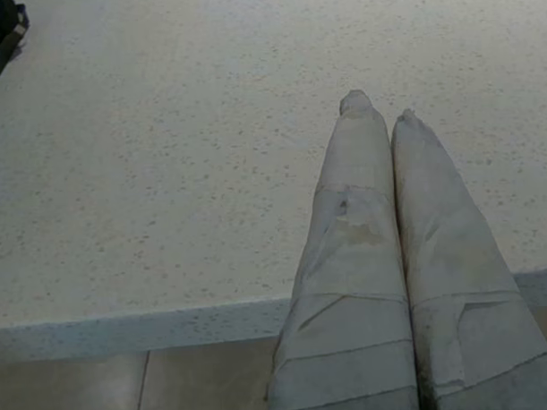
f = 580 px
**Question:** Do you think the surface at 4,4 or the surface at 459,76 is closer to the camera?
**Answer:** the surface at 459,76

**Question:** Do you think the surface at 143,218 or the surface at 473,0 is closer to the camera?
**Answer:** the surface at 143,218

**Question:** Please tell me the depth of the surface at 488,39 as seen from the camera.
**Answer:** 445 millimetres

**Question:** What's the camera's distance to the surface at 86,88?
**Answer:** 486 millimetres

